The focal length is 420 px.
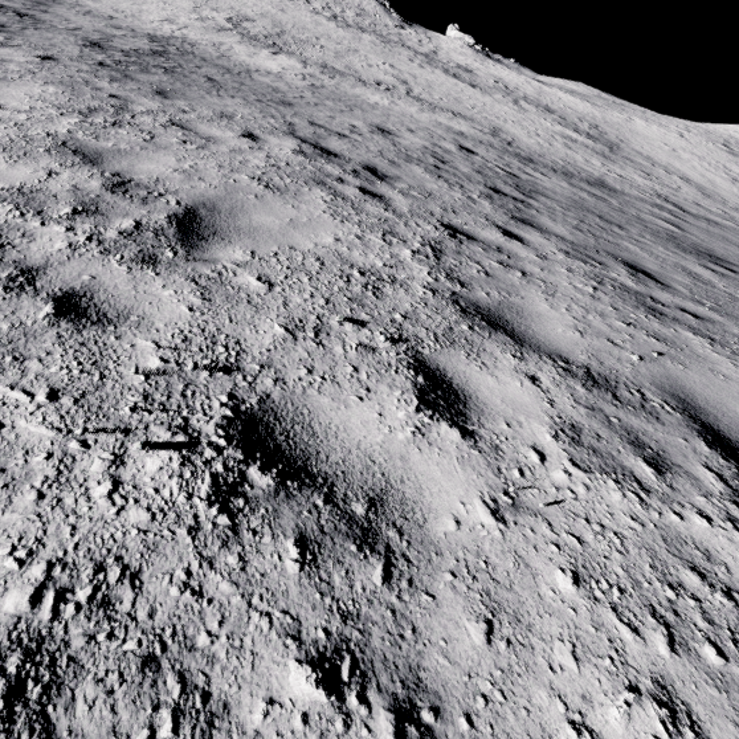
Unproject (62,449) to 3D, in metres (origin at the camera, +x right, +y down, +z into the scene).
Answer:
(-1.15, 0.30, 1.58)

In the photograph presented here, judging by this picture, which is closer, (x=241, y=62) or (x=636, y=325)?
(x=636, y=325)

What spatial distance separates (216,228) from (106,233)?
31.3 inches

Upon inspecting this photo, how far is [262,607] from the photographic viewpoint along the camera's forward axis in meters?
1.34

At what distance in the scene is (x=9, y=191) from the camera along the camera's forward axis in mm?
3030

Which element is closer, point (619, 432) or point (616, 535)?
point (616, 535)

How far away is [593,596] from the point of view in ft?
5.43

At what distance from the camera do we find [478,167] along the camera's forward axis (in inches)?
424

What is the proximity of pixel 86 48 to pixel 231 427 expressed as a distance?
1144cm

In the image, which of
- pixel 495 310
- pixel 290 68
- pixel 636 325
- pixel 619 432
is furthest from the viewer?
pixel 290 68

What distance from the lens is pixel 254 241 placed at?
11.1 feet

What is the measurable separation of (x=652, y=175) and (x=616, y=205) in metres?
14.4

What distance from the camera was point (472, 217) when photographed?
5920 mm

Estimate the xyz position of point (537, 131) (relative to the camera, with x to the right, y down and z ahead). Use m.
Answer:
(9.11, -12.97, 23.13)

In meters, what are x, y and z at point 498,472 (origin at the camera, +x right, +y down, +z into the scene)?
(0.62, 0.49, 2.05)

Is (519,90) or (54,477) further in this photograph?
(519,90)

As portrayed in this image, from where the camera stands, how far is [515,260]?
189 inches

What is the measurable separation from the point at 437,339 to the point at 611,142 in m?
32.3

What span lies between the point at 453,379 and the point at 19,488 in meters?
2.08

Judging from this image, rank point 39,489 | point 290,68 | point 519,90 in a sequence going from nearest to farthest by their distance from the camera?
point 39,489, point 290,68, point 519,90

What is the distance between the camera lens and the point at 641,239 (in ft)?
27.9

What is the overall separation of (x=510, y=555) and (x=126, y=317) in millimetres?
2206

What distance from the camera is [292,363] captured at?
2306 mm
